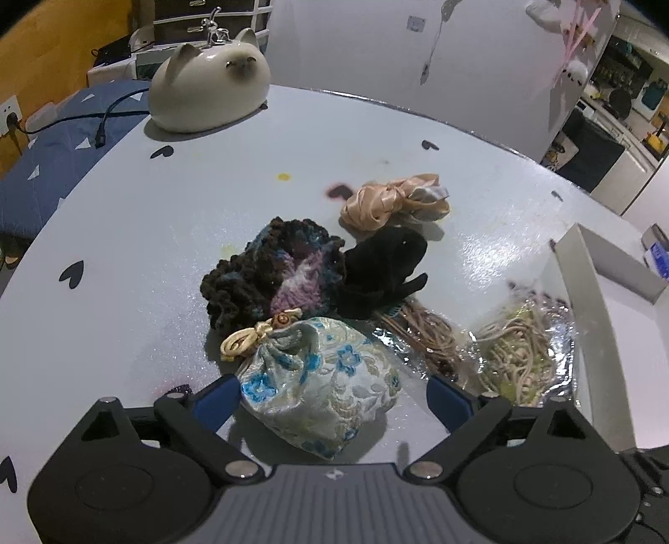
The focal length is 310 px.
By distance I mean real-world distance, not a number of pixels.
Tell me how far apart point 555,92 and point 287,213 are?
47.26 inches

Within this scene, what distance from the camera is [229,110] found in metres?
0.324

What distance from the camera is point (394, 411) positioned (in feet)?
0.650

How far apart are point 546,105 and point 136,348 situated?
1.365 m

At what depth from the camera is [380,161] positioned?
0.348 m

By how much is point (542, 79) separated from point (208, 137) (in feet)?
3.780

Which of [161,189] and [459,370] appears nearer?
[459,370]

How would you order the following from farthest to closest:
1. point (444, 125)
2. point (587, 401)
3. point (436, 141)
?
point (444, 125) > point (436, 141) > point (587, 401)

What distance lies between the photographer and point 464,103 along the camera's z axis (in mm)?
889

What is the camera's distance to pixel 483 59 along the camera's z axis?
28.40 inches

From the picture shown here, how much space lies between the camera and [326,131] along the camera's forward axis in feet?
1.204

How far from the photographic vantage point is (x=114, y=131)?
1.561 ft

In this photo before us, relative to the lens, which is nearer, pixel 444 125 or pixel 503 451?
pixel 503 451

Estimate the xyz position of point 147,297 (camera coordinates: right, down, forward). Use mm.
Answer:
(-141, -6, 208)

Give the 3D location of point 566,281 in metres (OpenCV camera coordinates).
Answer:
(0.282, -0.029, 0.301)

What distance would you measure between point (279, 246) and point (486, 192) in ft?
1.051

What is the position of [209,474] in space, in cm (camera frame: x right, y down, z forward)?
(-2.9, 3.9, 6.0)

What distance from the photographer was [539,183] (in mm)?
428

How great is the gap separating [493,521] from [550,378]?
0.224 meters

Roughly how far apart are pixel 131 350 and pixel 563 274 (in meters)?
0.449

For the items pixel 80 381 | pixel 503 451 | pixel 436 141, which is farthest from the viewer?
pixel 436 141

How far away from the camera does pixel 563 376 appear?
0.214 metres

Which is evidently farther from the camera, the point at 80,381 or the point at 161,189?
the point at 161,189
